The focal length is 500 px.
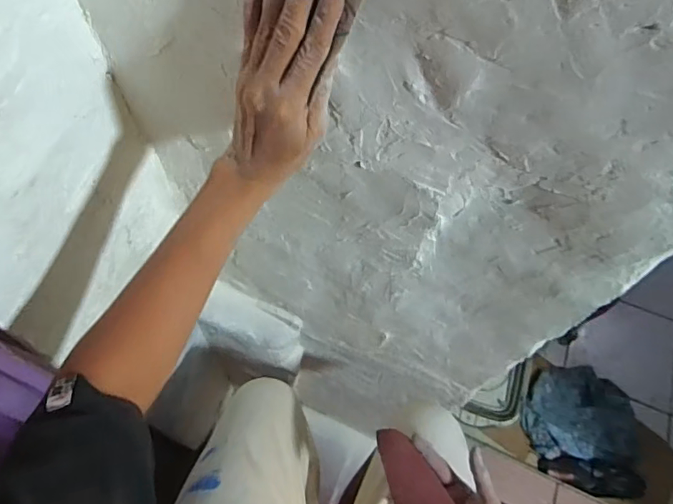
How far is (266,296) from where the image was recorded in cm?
79.8

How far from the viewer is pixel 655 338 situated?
171.4 cm

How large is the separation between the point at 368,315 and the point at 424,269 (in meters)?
0.178

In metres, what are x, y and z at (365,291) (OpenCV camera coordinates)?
(0.032, 0.044, 0.621)

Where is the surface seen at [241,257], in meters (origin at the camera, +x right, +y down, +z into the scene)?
(-0.138, 0.005, 0.706)

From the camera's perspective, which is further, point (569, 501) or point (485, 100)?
point (569, 501)

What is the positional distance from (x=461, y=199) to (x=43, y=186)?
0.349 meters

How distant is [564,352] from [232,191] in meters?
1.591

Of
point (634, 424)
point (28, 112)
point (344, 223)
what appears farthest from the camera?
point (634, 424)

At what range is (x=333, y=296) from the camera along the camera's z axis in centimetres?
68.5

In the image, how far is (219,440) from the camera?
27.17 inches

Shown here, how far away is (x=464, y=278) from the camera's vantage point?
517 millimetres

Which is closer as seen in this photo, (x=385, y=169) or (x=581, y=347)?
(x=385, y=169)

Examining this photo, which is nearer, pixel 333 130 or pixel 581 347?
pixel 333 130

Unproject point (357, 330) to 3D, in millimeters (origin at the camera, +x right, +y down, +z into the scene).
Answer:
(27, 109, 743)

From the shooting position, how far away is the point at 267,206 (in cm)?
53.5

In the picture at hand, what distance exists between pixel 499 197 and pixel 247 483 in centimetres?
45.5

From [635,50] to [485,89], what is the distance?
79 mm

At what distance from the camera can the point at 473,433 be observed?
1573 mm

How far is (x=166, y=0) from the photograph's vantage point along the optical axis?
337mm

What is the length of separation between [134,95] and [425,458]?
1.721 feet

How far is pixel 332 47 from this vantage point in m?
0.290

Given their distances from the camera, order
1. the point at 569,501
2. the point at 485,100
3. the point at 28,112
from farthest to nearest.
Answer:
the point at 569,501 > the point at 28,112 > the point at 485,100
